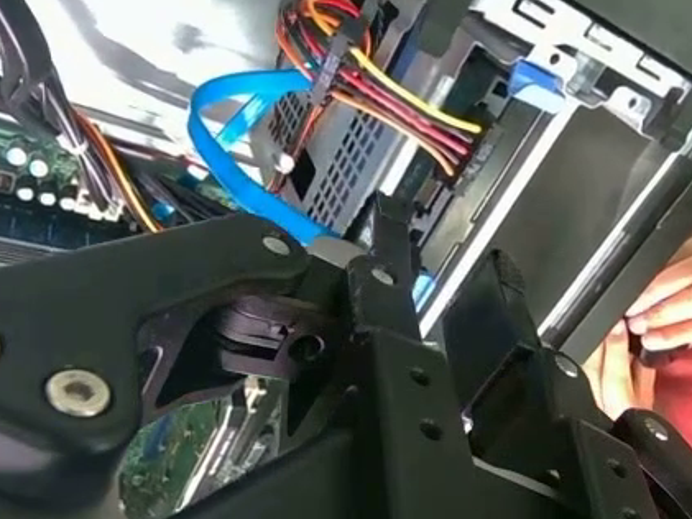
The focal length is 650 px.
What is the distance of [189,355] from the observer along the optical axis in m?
0.107

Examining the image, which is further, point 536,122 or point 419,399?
point 536,122

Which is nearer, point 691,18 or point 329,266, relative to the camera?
point 329,266

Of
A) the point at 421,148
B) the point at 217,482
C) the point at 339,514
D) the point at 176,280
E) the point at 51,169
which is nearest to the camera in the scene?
the point at 339,514

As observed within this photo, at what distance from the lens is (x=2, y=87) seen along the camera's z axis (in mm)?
211

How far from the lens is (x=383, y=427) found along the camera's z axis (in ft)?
0.261

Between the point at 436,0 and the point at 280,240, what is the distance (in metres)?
0.076

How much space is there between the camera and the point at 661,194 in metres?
0.215

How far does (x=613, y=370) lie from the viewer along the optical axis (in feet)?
1.629

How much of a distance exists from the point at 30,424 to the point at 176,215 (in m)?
0.246

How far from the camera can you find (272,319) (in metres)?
0.113

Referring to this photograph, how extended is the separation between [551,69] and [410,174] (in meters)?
0.052

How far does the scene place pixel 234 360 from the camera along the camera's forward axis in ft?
0.360

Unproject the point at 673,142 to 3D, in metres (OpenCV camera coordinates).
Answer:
(0.103, -0.037, 0.200)

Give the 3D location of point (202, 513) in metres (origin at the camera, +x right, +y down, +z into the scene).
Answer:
(-0.015, 0.026, 0.067)

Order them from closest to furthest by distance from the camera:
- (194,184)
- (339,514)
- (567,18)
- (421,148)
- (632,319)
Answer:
1. (339,514)
2. (567,18)
3. (421,148)
4. (194,184)
5. (632,319)

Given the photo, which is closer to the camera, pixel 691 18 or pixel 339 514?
pixel 339 514

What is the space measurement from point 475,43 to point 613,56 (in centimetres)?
3.9

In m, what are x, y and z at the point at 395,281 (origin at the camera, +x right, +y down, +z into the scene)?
(0.009, 0.004, 0.123)

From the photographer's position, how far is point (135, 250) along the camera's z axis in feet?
0.318

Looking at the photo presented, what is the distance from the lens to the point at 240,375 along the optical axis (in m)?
0.111

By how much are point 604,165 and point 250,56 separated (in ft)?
0.579

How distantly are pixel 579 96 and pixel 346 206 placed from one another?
0.279 ft
